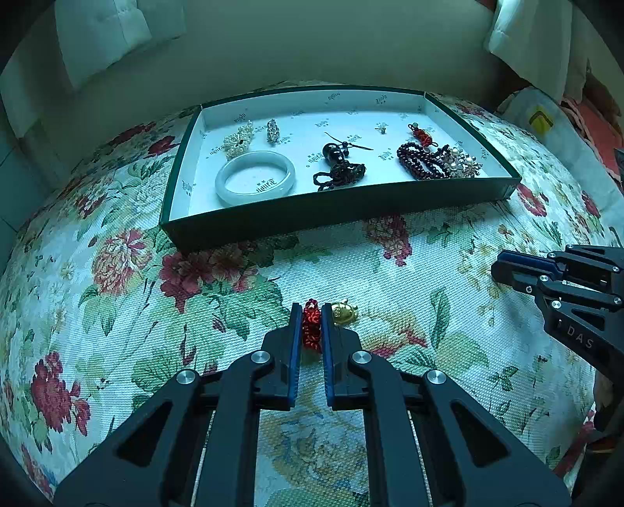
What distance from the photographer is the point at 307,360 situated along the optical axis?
12.3 centimetres

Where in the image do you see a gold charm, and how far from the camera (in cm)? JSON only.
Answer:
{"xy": [343, 313], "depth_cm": 13.1}

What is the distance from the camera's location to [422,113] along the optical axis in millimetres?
301

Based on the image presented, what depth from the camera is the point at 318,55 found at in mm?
391

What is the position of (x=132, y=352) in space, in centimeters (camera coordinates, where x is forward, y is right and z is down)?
(11.7, -11.9, 6.7)

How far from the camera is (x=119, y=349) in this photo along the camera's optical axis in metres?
0.116

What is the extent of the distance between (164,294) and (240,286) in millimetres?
57

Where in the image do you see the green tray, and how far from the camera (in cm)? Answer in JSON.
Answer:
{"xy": [351, 213], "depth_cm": 16.7}

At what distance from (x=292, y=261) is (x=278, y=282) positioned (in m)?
0.018

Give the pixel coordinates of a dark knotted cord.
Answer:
(339, 174)

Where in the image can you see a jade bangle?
(256,178)

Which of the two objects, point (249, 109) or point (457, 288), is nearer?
point (457, 288)

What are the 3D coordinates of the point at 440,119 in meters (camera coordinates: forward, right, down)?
(0.273, 0.185, -0.191)

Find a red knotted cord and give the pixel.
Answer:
(311, 326)

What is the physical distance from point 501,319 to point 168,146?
42.7cm

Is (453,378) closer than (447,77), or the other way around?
(453,378)

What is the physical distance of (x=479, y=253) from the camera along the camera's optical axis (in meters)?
0.163

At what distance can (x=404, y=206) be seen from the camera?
17.3 centimetres

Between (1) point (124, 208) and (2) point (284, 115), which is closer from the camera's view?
(1) point (124, 208)

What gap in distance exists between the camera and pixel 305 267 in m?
0.155

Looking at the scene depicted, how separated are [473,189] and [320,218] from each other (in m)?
0.139

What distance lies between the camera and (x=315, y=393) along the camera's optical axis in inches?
4.42
